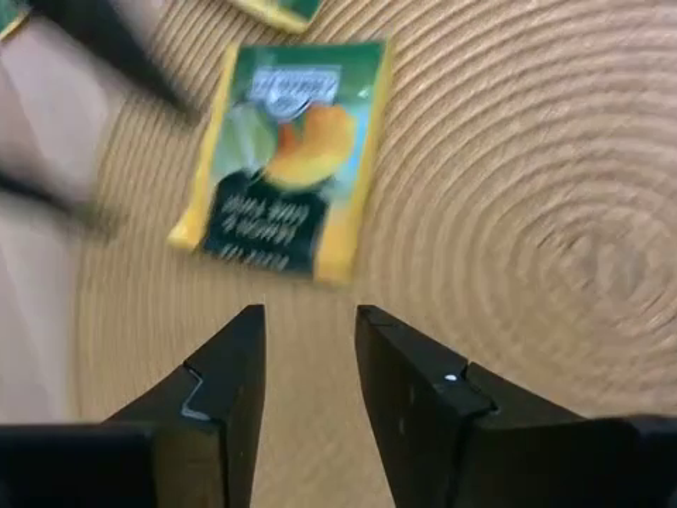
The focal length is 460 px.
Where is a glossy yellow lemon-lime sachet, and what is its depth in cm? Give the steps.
Pixel: (279, 191)
Endpoints: (258, 266), (304, 47)
Apparent size = sqrt((304 - 258)^2 + (266 - 47)^2) = 224 px
Real size ≈ 7.3 cm
Depth = focal length * real size / apparent size = 460 * 7.3 / 224 = 15.0 cm
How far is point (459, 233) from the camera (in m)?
0.12
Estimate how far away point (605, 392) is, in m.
0.10
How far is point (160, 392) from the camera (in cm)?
6.6
